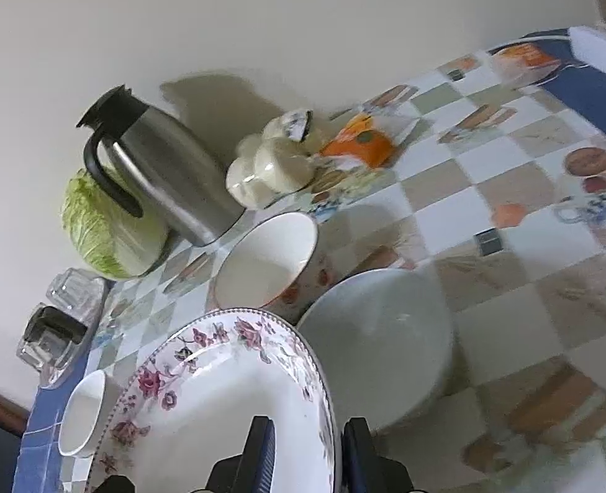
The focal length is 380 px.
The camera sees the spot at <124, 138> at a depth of 48 cm.
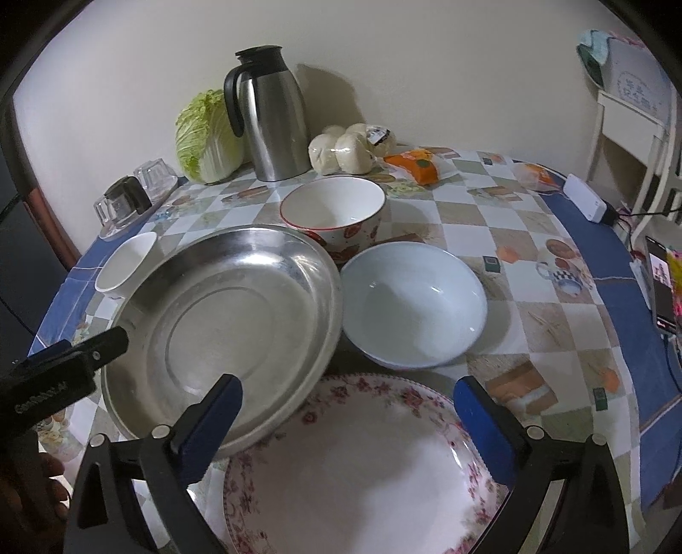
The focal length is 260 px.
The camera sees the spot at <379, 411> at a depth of 18 cm.
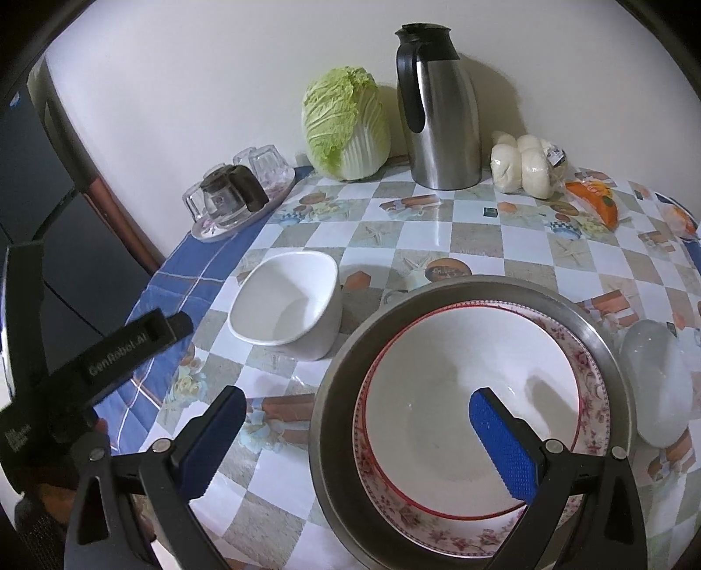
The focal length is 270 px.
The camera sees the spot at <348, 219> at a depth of 39 cm.
